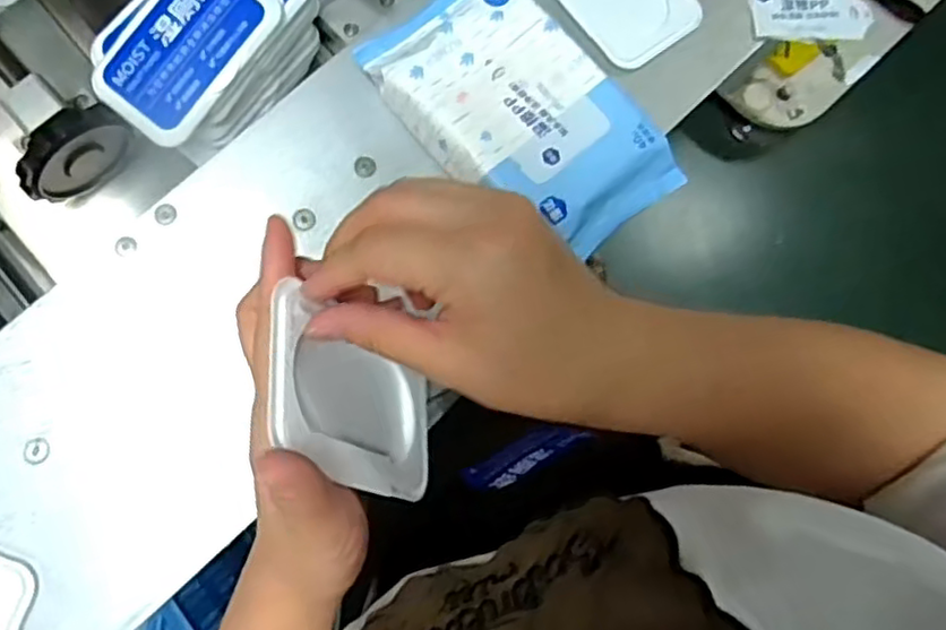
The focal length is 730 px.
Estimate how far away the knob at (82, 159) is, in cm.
45.0
